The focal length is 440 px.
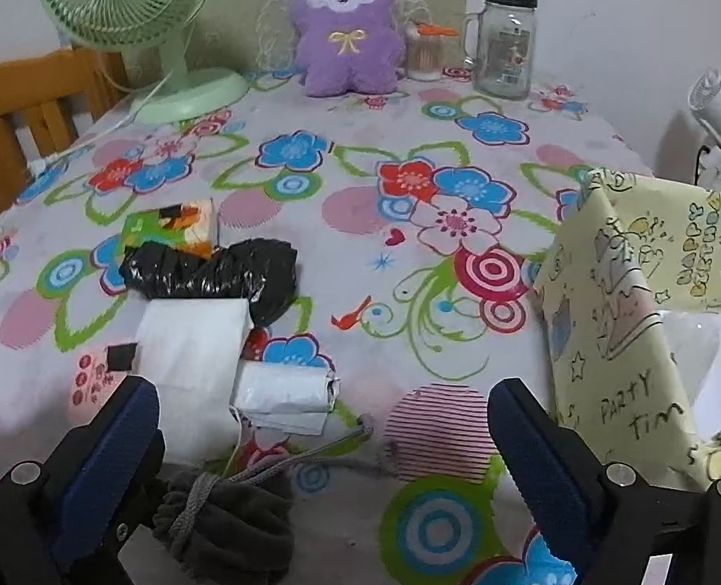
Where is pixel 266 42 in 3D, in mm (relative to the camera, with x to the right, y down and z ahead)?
(-140, -385, 582)

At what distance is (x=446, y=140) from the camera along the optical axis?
417mm

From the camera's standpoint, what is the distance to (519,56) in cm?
46.4

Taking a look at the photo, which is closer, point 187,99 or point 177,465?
point 177,465

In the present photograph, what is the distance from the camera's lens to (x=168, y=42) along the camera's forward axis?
45.9 centimetres

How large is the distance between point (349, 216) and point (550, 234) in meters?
0.155

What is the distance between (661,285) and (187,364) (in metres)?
0.269

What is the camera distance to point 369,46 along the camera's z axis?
0.475 meters

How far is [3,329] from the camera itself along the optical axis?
9.59 inches

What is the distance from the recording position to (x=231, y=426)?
184 millimetres

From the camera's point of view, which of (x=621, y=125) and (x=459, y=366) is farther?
(x=621, y=125)

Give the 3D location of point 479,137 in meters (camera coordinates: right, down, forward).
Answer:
(0.127, -0.158, 0.422)

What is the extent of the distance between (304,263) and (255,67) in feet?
1.575

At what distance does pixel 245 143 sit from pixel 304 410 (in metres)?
0.319

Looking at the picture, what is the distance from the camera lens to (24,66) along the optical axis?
0.512 meters

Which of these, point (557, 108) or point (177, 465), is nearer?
point (177, 465)

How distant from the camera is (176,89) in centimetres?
50.1
